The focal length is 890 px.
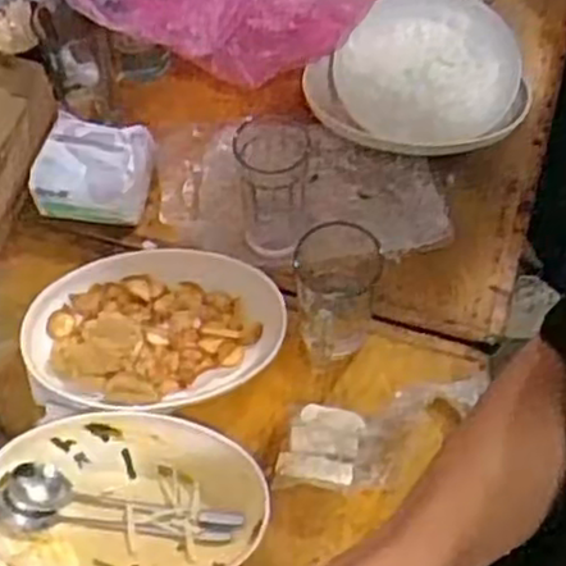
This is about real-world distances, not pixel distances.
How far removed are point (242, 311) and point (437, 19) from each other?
383 millimetres

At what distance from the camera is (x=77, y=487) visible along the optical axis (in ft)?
2.47

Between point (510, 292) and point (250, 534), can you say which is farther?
point (510, 292)

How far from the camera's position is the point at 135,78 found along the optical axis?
96.4cm

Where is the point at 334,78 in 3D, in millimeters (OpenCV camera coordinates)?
(53, -208, 904)

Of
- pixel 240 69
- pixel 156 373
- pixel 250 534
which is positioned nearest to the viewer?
pixel 250 534

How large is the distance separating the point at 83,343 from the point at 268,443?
0.19 metres

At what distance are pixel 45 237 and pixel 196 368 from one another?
21.6cm

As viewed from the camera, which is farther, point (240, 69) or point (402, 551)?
point (240, 69)

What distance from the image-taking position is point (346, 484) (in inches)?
28.88

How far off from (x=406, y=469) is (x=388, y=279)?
180 millimetres

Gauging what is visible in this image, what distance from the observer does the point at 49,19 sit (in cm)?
85.4

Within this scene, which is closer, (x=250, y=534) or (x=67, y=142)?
(x=250, y=534)

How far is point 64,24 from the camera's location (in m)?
0.86

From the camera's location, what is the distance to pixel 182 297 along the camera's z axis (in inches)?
32.42

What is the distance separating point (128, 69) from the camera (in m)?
0.96

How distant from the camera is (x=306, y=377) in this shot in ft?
2.59

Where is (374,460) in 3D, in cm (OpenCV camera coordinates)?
(7.7, 14.8, 74.2)

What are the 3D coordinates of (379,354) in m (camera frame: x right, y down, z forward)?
(0.088, 0.064, 0.805)

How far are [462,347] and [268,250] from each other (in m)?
0.21

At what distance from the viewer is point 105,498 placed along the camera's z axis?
2.456 ft

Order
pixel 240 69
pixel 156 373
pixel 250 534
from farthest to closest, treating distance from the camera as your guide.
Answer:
pixel 240 69 → pixel 156 373 → pixel 250 534

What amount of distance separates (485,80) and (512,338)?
11.30 inches
